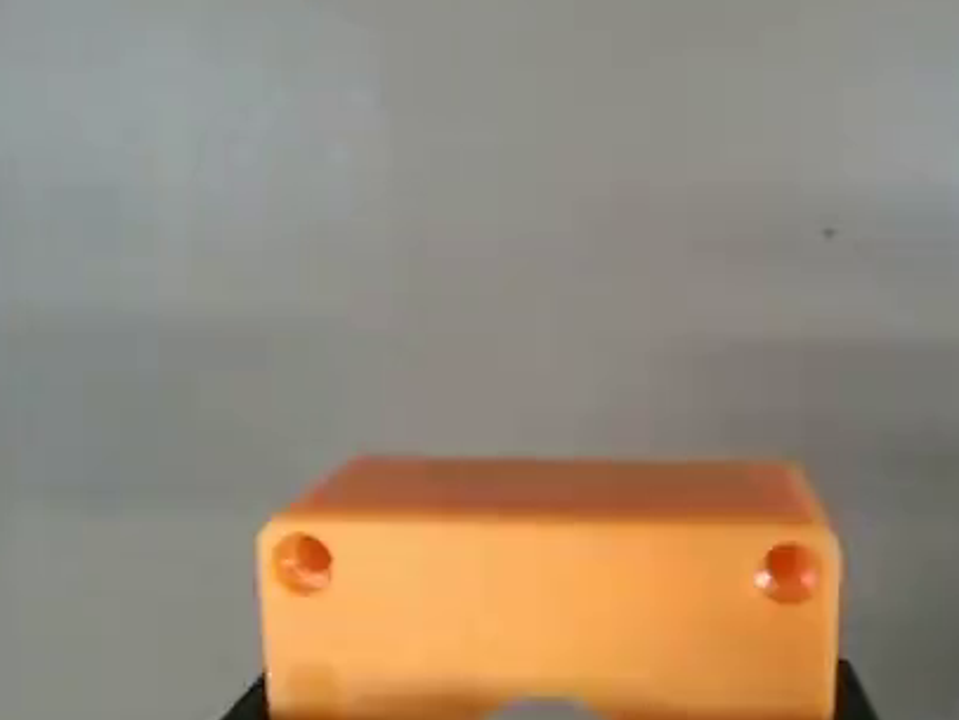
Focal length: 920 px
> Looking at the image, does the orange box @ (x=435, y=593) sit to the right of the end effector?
Nope
